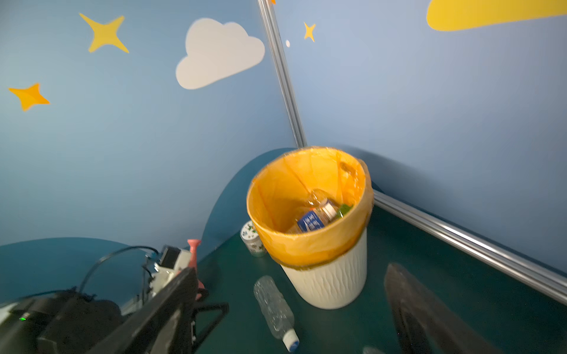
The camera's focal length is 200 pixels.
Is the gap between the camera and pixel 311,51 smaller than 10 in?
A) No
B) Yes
A)
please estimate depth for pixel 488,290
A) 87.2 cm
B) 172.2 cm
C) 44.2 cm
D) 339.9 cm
C)
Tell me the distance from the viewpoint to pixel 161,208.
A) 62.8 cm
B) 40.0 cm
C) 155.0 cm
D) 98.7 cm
A)
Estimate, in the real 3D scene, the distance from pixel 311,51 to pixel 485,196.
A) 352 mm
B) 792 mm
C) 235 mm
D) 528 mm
D)
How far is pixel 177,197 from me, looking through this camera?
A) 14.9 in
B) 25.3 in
B)
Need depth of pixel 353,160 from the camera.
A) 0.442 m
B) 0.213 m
A)
